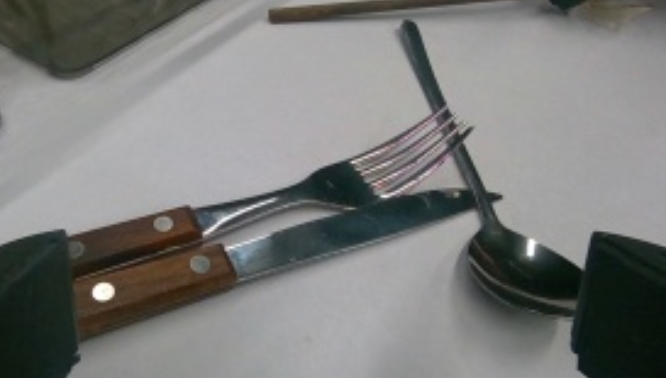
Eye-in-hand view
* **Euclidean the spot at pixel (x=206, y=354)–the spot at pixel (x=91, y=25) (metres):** 0.146
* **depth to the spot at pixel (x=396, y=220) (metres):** 0.187
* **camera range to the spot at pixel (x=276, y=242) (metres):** 0.169
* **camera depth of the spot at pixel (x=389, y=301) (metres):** 0.167
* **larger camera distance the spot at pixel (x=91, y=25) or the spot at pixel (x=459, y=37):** spot at pixel (x=459, y=37)
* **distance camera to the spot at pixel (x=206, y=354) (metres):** 0.143
